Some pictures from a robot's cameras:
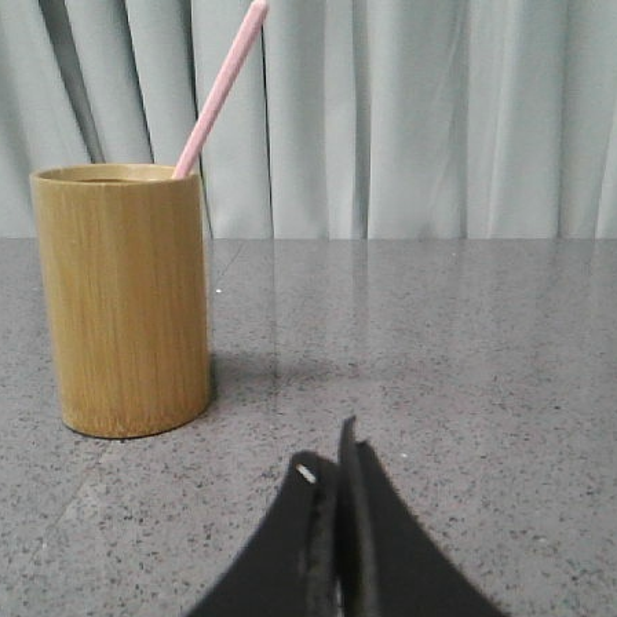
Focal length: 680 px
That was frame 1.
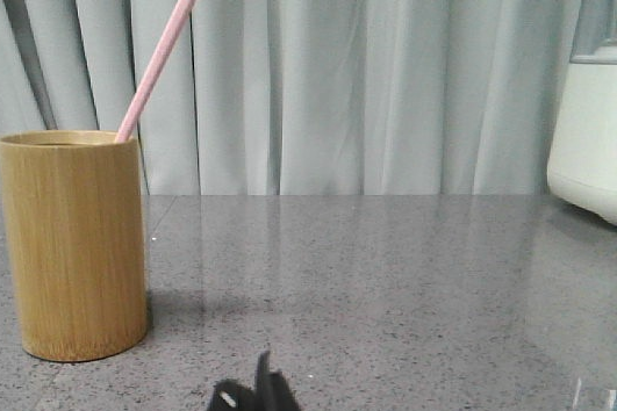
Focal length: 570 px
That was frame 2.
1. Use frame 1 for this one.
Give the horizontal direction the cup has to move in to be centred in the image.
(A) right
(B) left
(A)
